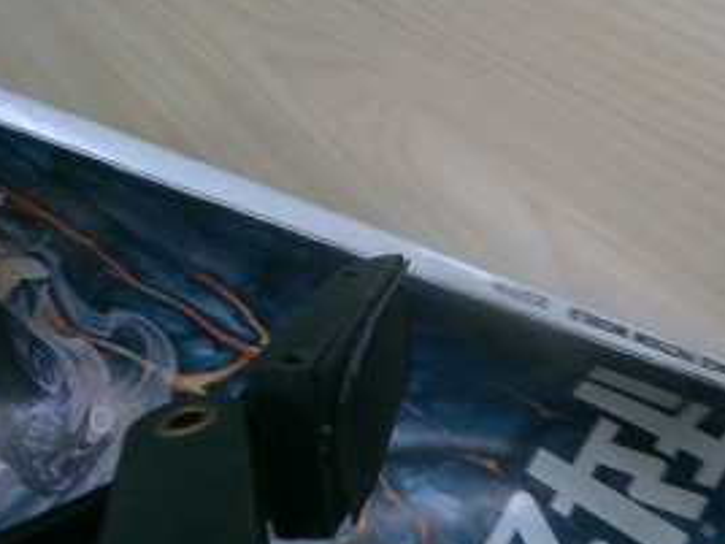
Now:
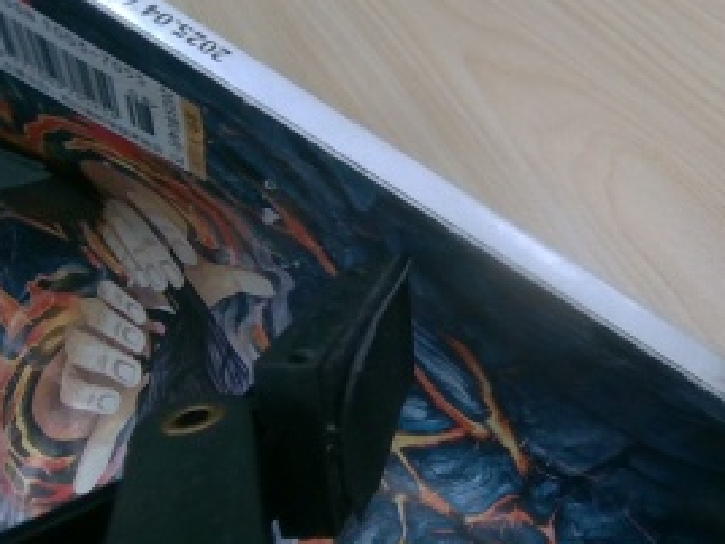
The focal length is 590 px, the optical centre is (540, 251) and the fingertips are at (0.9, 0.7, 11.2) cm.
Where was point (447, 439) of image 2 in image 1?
[236, 369]
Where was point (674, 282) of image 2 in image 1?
[467, 218]
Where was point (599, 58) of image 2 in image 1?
[388, 37]
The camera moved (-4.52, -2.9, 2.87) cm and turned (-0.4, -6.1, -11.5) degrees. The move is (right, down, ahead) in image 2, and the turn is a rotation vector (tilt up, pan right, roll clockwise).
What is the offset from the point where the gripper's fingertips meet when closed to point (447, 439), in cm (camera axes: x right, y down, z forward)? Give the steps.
In image 1: (236, 369)
Lens distortion: small
Without the rotation = (236, 369) rotated by (0.4, 6.1, 11.5) degrees = (296, 305)
Disparity in x = 296 - 447 = -151 px
Pixels from centre = 296 - 540 = -244 px
Depth = (focal length × move right - pixels from centre × move ahead) / disparity = (590 × (-4.52) - (-244) × 2.87) / (-151) = (-2666.8 - (-700.28)) / (-151) = -1966.52 / (-151) = 13.0 cm
Right of the camera = (x - centre x) × depth / focal length = (447 - 540) × 13.0 / 590 = -2.0 cm
Down from the camera = (y - centre y) × depth / focal length = (439 - 251) × 13.0 / 590 = 4.1 cm
Offset = (right, down, depth) - fingertips = (-2.0, 4.1, 13.0) - (0.9, 0.7, 11.2) = (-2.9, 3.4, 1.8) cm
Would the fingertips close on that exact spot? no
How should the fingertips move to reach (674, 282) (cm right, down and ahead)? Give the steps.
In image 1: (467, 218)
Lens distortion: small
Without the rotation = (467, 218) rotated by (0.4, 6.1, 11.5) degrees = (538, 207)
Disparity in x = 538 - 674 = -136 px
Pixels from centre = 538 - 540 = -2 px
Depth = (focal length × move right - pixels from centre × move ahead) / disparity = (590 × (-4.52) - (-2) × 2.87) / (-136) = (-2666.8 - (-5.74)) / (-136) = -2661.06 / (-136) = 19.6 cm
Right of the camera = (x - centre x) × depth / focal length = (674 - 540) × 19.6 / 590 = 4.5 cm
Down from the camera = (y - centre y) × depth / focal length = (282 - 251) × 19.6 / 590 = 1.0 cm
Offset = (right, down, depth) - fingertips = (4.5, 1.0, 19.6) - (0.9, 0.7, 11.2) = (3.6, 0.3, 8.4) cm
Would the fingertips close on that exact spot? no
